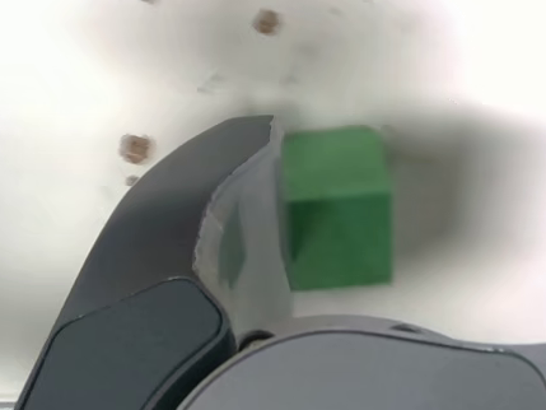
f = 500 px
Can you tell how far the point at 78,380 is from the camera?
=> 66 mm
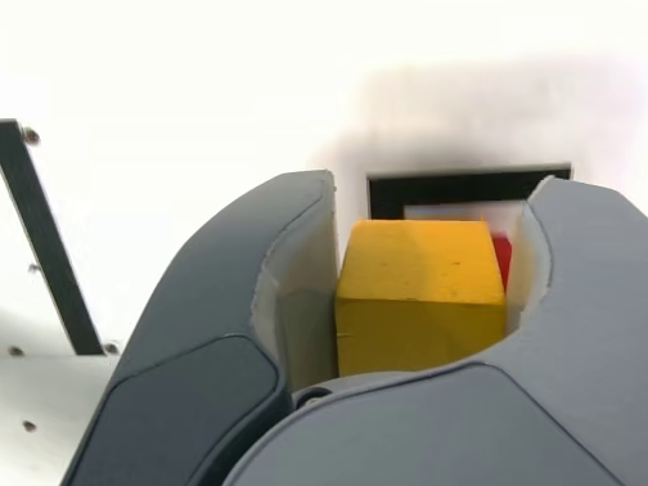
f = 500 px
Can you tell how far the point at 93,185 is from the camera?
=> 262 mm
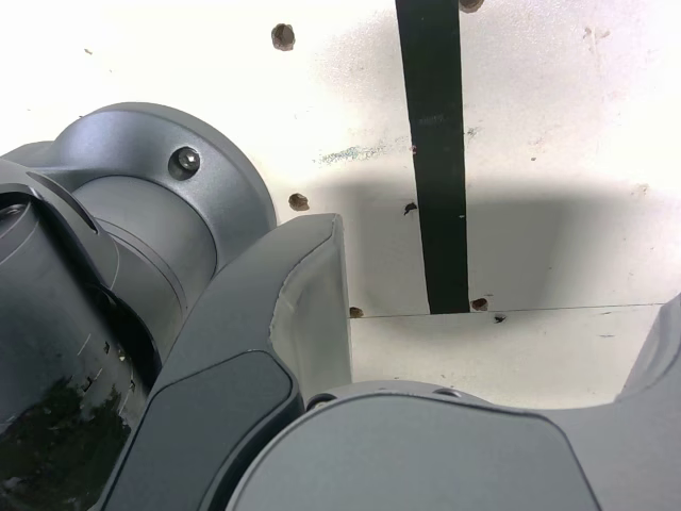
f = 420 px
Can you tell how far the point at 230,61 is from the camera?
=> 154 mm
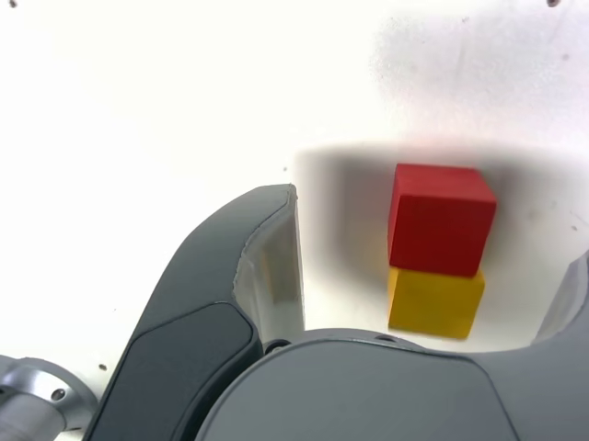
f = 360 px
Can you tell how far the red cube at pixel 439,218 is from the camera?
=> 156 mm
